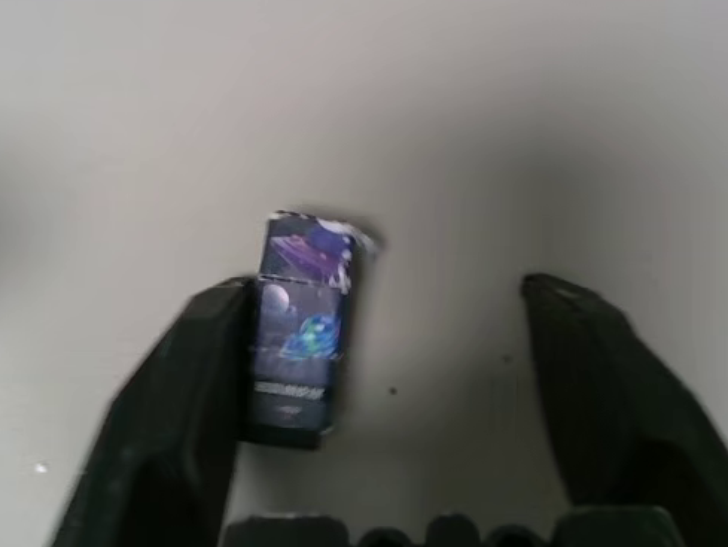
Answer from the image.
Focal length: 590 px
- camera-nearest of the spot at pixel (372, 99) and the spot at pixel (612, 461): spot at pixel (612, 461)
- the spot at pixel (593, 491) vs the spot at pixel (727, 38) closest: spot at pixel (593, 491)
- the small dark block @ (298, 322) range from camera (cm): 10.8
